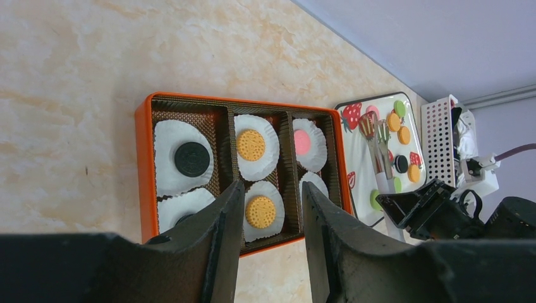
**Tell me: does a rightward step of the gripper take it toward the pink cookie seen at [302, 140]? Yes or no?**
Yes.

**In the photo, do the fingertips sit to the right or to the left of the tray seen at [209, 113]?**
Right.

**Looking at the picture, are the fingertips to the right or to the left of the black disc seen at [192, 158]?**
Right.

